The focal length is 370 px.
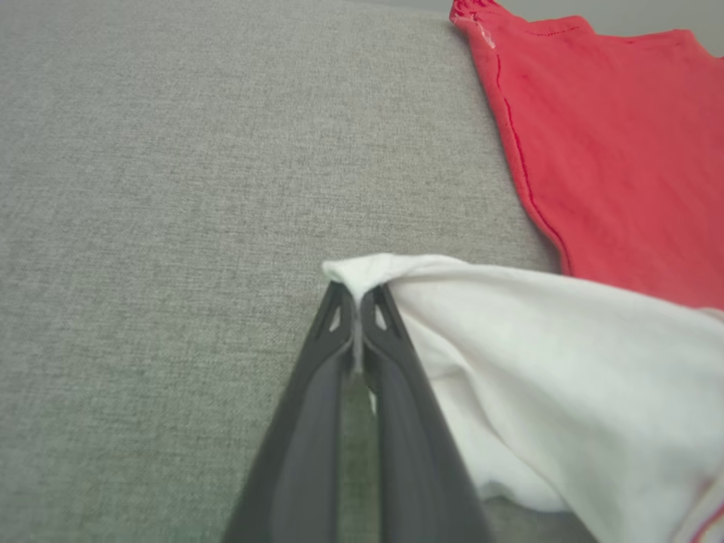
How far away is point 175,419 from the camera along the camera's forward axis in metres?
0.102

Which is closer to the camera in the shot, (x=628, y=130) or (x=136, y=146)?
(x=136, y=146)

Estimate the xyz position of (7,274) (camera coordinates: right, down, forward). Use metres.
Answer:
(-0.123, 0.001, 0.117)

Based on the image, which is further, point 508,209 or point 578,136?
point 578,136

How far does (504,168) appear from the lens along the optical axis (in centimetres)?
16.8

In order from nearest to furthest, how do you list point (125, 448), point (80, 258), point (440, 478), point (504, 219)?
point (440, 478), point (125, 448), point (80, 258), point (504, 219)

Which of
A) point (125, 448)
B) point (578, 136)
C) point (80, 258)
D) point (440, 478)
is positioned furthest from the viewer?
point (578, 136)

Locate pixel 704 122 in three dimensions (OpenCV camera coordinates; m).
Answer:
(0.202, -0.088, 0.214)

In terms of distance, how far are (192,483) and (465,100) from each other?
0.203 metres

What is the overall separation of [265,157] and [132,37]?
0.465 ft

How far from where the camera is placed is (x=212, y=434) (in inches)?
4.01

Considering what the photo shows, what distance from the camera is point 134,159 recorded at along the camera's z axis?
5.86 inches

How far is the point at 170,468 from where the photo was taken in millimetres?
97

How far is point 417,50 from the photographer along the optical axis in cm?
22.3

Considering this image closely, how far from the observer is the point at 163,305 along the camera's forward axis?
11.8 cm

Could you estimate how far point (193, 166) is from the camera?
0.490 feet

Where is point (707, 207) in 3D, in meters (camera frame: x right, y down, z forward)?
(0.158, -0.029, 0.169)

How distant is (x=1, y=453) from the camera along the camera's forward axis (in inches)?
3.66

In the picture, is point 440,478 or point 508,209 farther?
point 508,209

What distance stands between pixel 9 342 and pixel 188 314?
5.6 centimetres

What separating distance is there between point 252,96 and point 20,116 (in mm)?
111

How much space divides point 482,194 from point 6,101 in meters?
0.235

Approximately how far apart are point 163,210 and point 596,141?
0.205m
